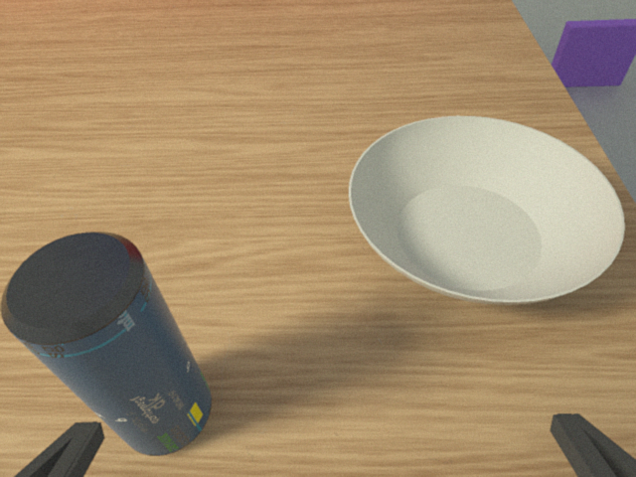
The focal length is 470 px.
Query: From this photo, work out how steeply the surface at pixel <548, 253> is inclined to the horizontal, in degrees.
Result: 41°.
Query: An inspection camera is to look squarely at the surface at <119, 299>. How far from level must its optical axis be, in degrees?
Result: 47°.
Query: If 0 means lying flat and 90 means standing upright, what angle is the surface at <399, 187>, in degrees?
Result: 43°.
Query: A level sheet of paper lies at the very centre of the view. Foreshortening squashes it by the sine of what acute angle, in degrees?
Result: 49°.
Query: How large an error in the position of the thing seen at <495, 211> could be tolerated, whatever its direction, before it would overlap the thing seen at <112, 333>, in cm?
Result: 12.3 cm.
